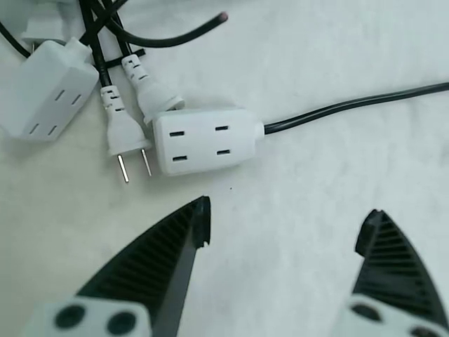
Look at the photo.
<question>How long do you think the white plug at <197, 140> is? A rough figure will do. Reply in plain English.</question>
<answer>Estimated 6 centimetres.</answer>
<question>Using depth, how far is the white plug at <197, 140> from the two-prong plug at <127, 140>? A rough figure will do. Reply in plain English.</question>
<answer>About 5 centimetres, straight-line.</answer>
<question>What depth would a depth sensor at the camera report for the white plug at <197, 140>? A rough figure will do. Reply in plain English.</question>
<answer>15 centimetres.</answer>
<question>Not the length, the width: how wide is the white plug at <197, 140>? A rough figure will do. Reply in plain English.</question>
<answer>3 centimetres, roughly.</answer>
